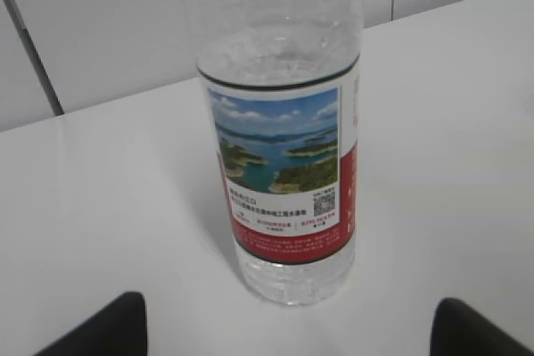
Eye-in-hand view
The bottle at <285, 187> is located 63 mm from the end effector's fingertips.
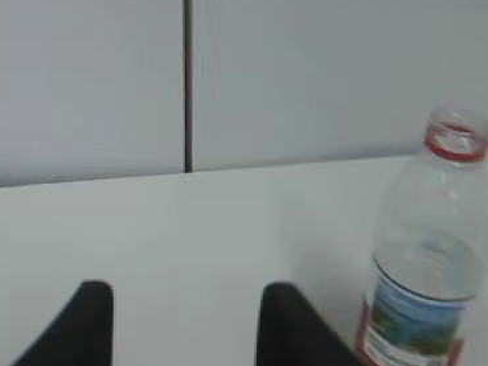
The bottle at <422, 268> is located 278 mm from the end effector's fingertips.
